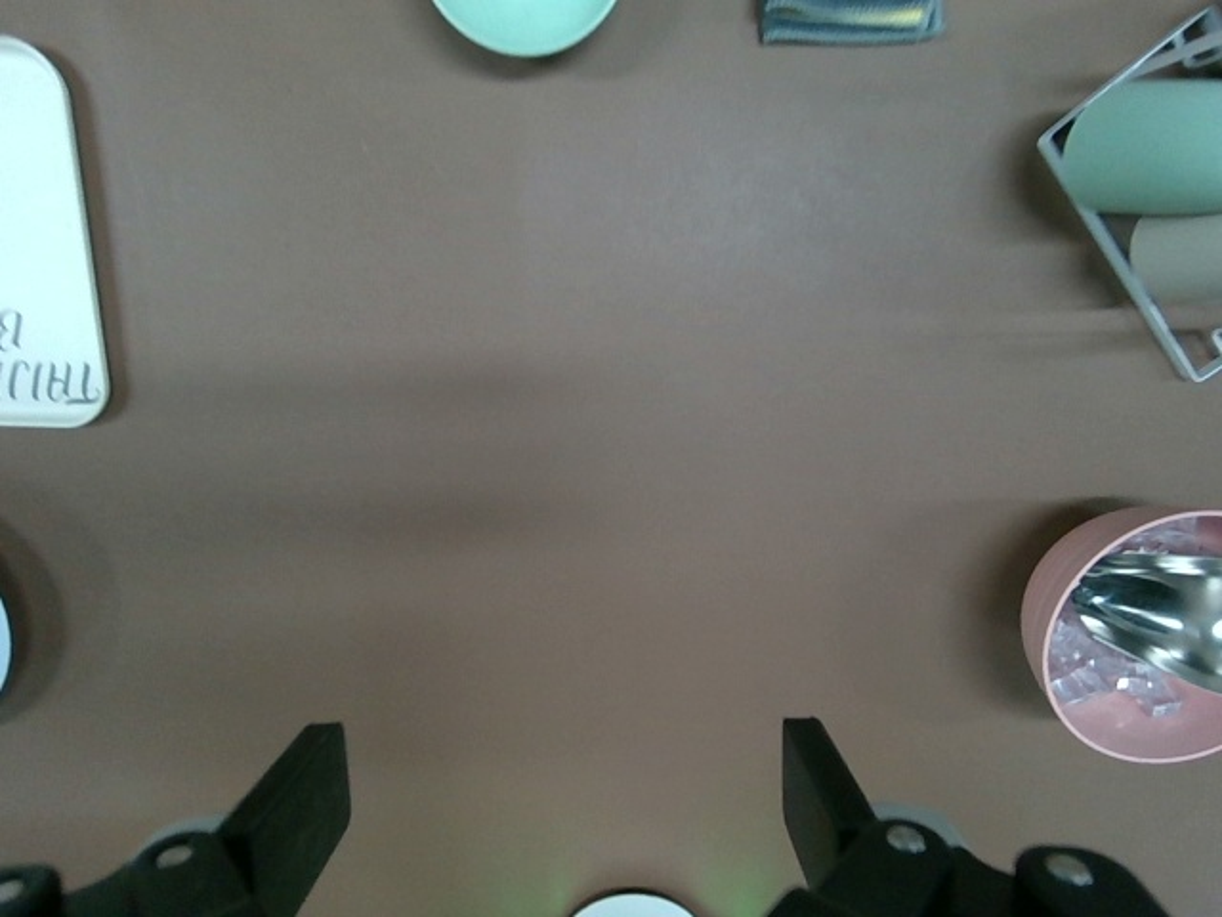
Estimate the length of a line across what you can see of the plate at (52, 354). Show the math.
Real size: about 25.4 cm
Opposite edges: (54, 67), (54, 426)
Apparent size = 426 - 67 = 359 px
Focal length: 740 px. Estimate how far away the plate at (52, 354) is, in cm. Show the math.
Distance from the camera = focal length * real size / apparent size = 740 * 25.4 / 359 = 52.4 cm
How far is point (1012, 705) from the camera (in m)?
0.637
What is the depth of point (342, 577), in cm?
60.1
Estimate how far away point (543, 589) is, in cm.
60.5
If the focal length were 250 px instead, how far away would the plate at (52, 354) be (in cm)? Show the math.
Distance from the camera = focal length * real size / apparent size = 250 * 25.4 / 359 = 17.7 cm
